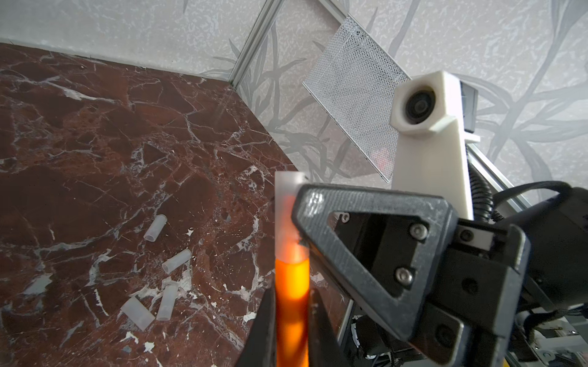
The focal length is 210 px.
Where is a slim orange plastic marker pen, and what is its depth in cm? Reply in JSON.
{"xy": [292, 264], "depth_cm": 8.3}
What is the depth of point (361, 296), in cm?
8.9
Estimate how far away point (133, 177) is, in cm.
32.9
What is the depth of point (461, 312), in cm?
9.2
